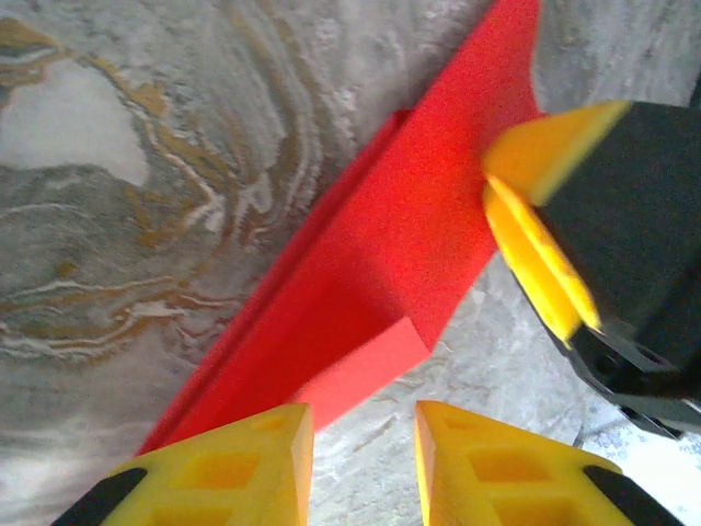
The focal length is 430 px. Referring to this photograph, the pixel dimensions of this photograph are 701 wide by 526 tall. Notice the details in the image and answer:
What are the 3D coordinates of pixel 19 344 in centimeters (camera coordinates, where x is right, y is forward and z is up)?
(-5.8, 7.3, -1.4)

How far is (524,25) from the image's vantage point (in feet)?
0.455

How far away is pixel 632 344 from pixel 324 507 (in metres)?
0.129

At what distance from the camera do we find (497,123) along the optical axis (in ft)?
0.473

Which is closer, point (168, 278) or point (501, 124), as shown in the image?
point (168, 278)

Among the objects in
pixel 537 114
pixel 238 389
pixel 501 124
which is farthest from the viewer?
pixel 537 114

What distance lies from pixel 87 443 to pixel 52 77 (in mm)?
71

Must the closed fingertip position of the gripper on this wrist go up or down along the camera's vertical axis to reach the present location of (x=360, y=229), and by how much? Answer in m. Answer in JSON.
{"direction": "up", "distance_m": 0.044}

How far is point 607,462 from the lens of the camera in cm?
6.4

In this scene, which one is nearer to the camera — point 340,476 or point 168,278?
point 168,278

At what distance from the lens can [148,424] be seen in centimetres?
9.8

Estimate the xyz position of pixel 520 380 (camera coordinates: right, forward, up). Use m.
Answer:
(0.110, 0.286, -0.078)

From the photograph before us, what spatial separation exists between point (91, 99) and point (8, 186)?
0.018m

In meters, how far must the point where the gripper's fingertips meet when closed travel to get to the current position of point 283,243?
0.046

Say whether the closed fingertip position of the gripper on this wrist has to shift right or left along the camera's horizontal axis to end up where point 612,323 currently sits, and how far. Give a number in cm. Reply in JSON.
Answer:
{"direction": "right", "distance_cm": 5.7}

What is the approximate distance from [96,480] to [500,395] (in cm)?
23.0

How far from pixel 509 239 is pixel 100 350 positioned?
0.129 meters

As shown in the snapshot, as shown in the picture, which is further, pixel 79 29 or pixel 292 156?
pixel 292 156

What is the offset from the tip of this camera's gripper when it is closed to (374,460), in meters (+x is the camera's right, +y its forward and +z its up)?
(0.006, 0.089, -0.049)

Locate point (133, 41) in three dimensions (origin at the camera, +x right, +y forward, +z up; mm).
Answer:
(-36, 69, 36)

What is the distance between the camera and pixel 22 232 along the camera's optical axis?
6.8cm

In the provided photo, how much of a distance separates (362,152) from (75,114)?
6.5 centimetres

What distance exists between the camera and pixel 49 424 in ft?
0.269

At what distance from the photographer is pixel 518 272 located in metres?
0.158

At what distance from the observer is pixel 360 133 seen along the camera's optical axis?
11.0 cm

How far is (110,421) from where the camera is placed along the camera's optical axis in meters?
0.091

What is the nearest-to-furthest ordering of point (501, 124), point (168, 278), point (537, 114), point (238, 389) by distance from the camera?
1. point (168, 278)
2. point (238, 389)
3. point (501, 124)
4. point (537, 114)
